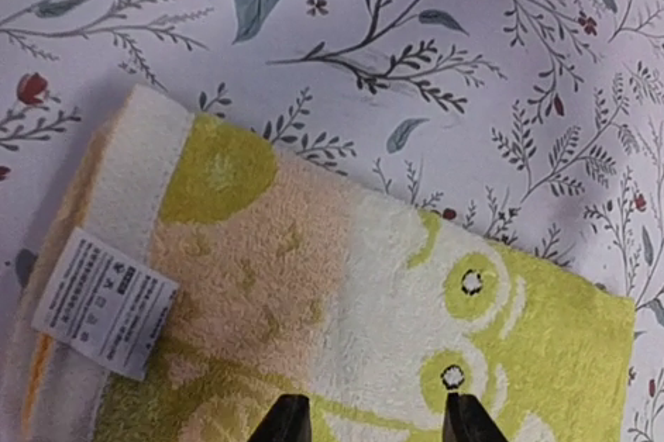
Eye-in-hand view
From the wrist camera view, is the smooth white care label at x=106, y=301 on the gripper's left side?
Yes.

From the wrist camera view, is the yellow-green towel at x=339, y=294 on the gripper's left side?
Yes.

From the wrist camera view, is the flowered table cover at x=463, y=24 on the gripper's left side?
No.

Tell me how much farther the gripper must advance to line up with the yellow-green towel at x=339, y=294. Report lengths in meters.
About 0.049 meters.

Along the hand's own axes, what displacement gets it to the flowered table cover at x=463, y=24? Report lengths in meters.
Right: 0.041 meters, up: 0.056 meters, forward: 0.170 meters.

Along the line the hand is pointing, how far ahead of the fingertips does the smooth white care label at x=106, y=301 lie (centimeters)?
About 2.4 centimeters.

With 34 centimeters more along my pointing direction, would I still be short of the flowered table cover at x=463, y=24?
No.

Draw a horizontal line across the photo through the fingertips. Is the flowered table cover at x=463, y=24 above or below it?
Above.

